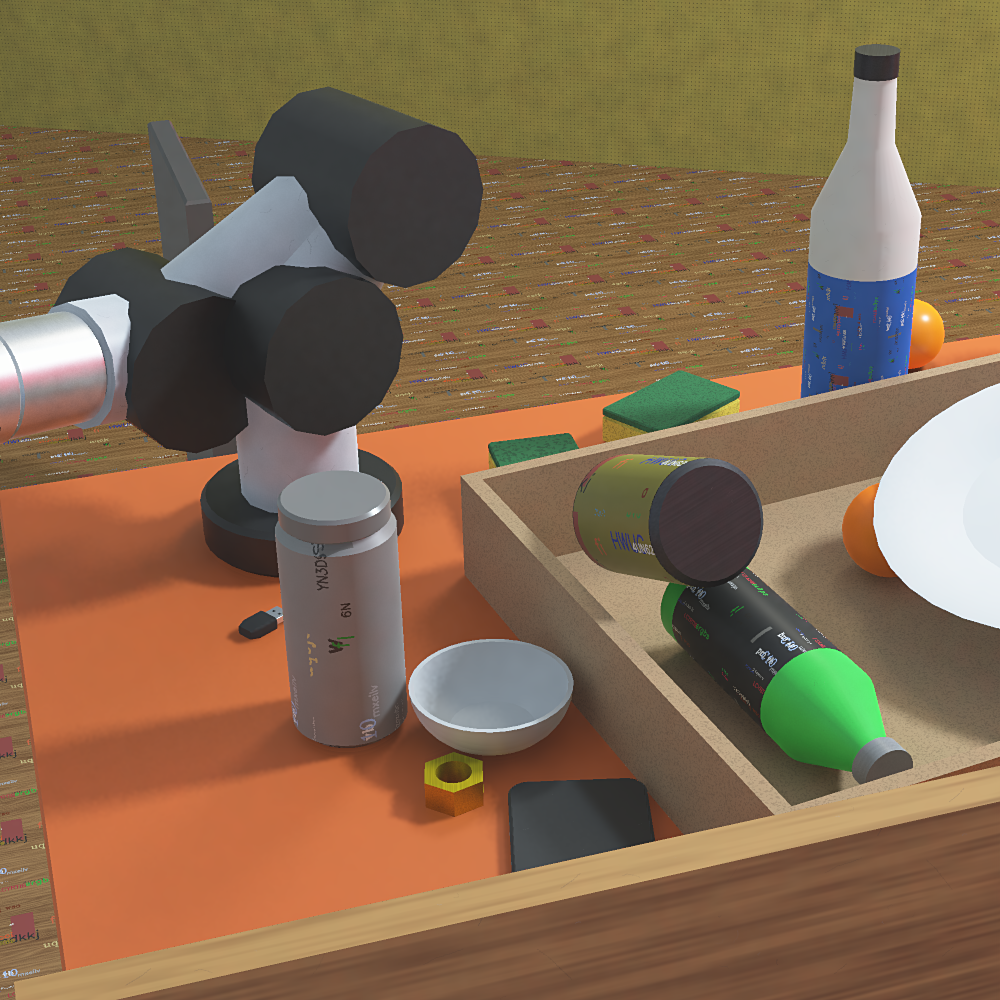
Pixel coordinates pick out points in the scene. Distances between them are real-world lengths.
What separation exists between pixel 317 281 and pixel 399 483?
183 mm

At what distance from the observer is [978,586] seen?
1111 millimetres

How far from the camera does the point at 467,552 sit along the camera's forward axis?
4.040ft

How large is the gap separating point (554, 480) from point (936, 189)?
3107mm

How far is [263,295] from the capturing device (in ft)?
3.861

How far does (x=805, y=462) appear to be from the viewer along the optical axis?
131.3 centimetres

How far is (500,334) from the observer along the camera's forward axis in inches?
136.76

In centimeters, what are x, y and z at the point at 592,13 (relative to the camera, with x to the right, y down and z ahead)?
(20.8, -109.4, 417.7)

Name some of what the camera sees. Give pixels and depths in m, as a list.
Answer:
- nut (454, 784): 1.017 m
- USB stick (261, 623): 1.183 m

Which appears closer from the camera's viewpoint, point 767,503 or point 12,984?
point 767,503

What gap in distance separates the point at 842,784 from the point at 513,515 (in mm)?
269

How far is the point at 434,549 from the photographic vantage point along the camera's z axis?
4.192ft

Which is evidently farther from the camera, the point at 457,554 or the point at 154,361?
the point at 457,554

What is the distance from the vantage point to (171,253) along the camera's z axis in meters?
2.589

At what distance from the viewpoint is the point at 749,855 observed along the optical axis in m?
0.690

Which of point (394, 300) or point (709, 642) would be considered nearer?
point (709, 642)

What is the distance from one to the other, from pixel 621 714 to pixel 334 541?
0.623 feet

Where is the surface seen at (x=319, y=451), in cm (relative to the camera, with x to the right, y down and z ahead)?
(-12.0, -3.2, 123.7)
